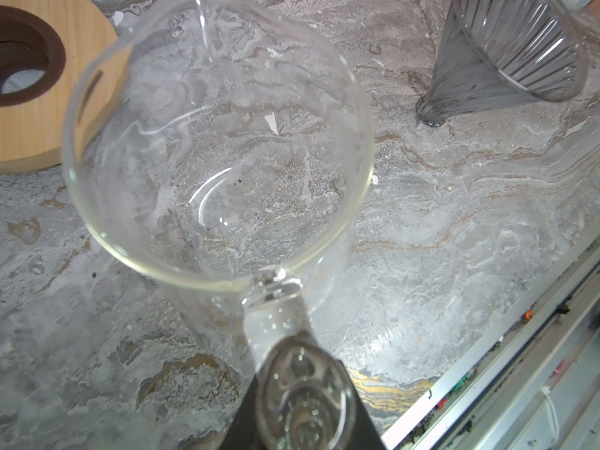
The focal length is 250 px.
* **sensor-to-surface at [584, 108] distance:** 32 cm
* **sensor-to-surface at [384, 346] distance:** 18 cm
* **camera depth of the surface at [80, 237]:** 15 cm
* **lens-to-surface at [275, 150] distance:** 20 cm
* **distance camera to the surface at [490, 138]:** 26 cm
